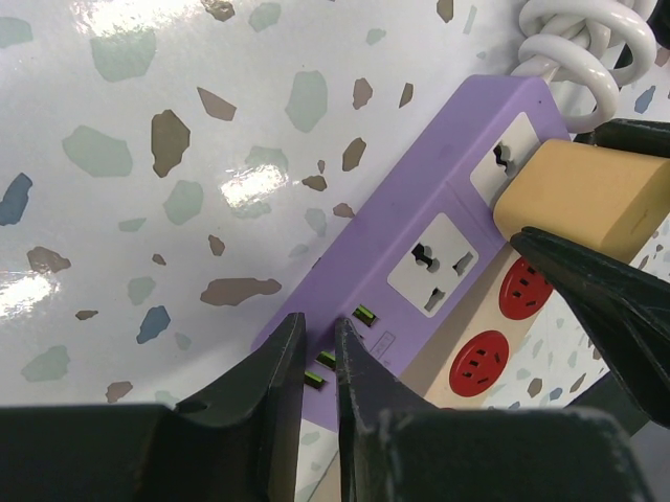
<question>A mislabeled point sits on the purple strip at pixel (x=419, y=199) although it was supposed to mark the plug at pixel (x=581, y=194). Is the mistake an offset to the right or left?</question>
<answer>left</answer>
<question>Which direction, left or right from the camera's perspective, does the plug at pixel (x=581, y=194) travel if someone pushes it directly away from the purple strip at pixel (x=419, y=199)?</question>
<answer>right</answer>
